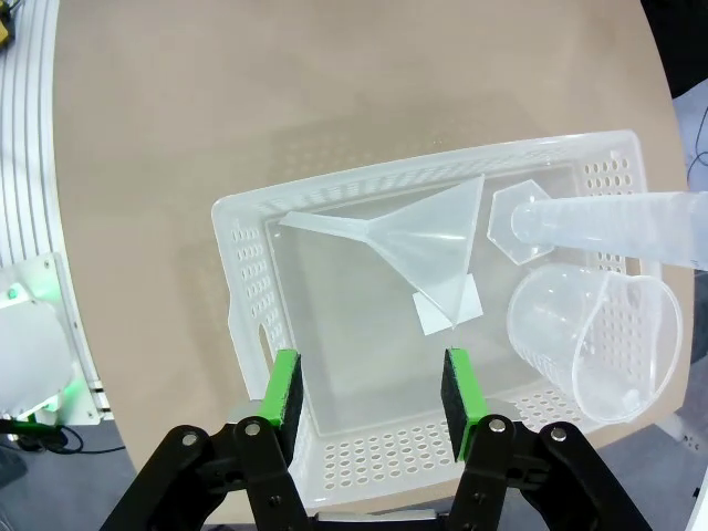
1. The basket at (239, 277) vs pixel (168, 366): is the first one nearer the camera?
Yes.
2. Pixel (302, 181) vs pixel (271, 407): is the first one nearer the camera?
No.
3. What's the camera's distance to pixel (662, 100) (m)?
0.286 m.
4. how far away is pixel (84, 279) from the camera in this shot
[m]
0.291 m.
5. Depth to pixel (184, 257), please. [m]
0.293 m.
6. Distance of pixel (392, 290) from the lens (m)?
0.300 m.
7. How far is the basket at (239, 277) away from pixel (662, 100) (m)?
0.414 m.
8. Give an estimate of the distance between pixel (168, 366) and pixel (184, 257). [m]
0.094 m.
